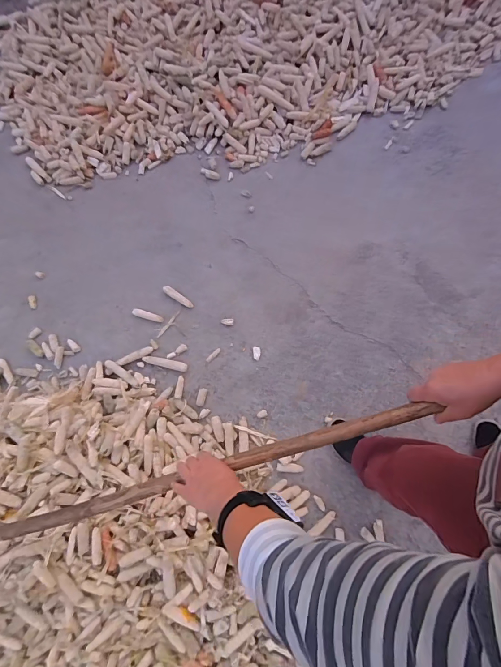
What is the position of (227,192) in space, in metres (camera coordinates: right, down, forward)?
(-0.087, -0.533, 1.287)

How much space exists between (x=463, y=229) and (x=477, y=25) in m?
0.772

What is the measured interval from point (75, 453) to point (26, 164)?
1116 millimetres

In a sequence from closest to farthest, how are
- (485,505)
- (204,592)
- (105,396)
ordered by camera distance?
(485,505) → (204,592) → (105,396)

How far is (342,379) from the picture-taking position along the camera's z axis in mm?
1155

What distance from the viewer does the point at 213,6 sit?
133.5cm

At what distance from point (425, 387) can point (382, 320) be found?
2.432 feet

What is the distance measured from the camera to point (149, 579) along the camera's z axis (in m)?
0.971

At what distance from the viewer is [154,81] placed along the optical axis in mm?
1311

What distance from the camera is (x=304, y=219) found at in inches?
49.36

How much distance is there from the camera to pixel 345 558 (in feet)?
0.824

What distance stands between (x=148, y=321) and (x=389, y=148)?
1.094 metres

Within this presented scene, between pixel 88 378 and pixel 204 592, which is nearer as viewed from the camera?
pixel 204 592

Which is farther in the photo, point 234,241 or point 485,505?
point 234,241

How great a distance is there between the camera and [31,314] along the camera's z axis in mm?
1220

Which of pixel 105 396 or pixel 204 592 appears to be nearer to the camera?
pixel 204 592

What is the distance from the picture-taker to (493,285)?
1.147 metres

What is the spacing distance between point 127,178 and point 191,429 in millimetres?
975

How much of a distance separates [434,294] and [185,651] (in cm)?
128.9

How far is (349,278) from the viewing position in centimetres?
120.5

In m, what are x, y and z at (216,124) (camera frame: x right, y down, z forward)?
(-0.128, -0.780, 1.271)

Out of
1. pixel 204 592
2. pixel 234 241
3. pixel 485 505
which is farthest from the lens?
pixel 234 241

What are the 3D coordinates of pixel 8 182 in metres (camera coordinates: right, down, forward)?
(-0.938, -0.587, 1.325)
